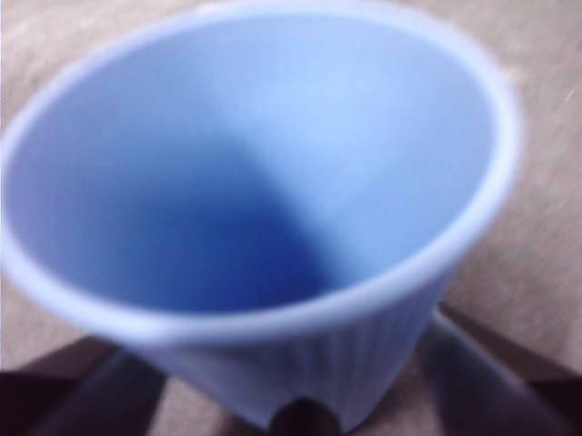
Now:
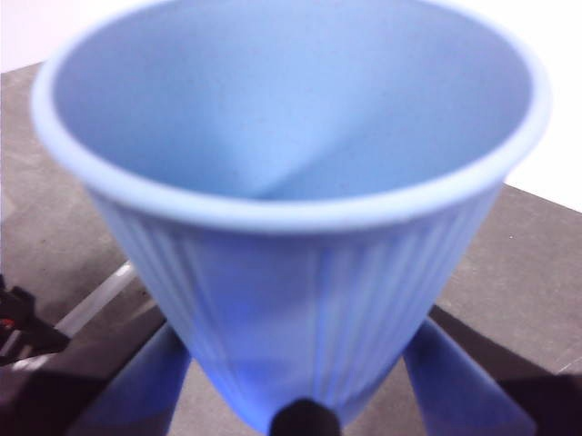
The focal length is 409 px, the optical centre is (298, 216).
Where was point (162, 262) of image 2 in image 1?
moved
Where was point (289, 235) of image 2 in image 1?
moved
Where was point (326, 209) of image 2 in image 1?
moved
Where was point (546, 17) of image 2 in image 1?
out of view
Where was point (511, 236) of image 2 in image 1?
out of view
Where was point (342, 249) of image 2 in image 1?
moved
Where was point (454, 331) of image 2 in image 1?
on the gripper
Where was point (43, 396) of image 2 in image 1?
on the gripper
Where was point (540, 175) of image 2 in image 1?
out of view
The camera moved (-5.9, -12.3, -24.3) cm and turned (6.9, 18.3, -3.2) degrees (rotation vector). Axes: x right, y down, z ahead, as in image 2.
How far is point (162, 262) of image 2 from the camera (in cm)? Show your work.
Same point in image 1: it moved, so can't triangulate
Estimated depth ≈ 5.8 cm
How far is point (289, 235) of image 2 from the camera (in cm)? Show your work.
Same point in image 1: it moved, so can't triangulate
Estimated depth ≈ 4.8 cm
